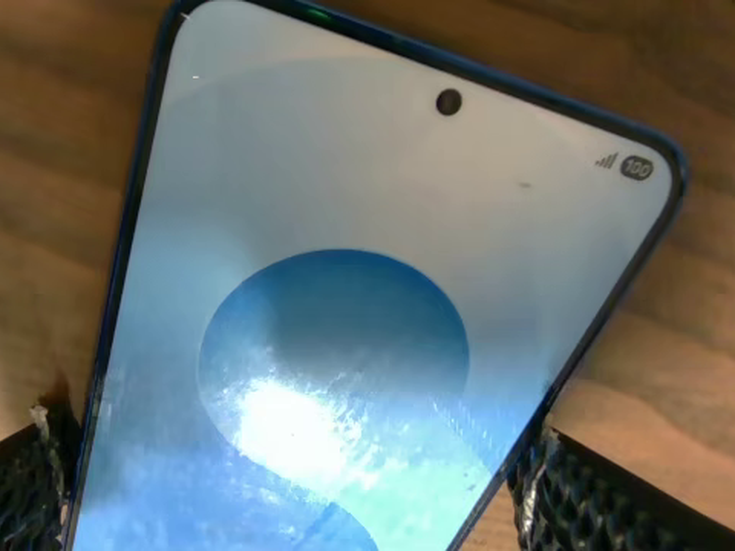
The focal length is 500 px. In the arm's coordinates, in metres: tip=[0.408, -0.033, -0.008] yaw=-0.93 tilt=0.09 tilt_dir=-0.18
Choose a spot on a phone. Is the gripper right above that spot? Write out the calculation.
Phone: pixel (398, 215)
Going straight down, the gripper lands at: (289, 451)
Error right in the picture ≈ 0.017 m
Error up in the picture ≈ 0.047 m
Picture right, in the arm's axes = (cos(yaw), sin(yaw)) = (cos(-0.93), sin(-0.93)) = (0.598, -0.802)
Picture up, in the arm's axes = (-sin(yaw), cos(yaw)) = (0.802, 0.598)
Move = error right × picture right + error up × picture up = 0.017 × (0.598, -0.802) + 0.047 × (0.802, 0.598) = (0.048, 0.014) m
New position = tip + move = (0.408, -0.033) + (0.048, 0.014) = (0.456, -0.019) m
Length of the move = √(0.048² + 0.014²) = 0.050 m
Lined up (within 0.02 m)? 0.050 ≥ 0.02, so no
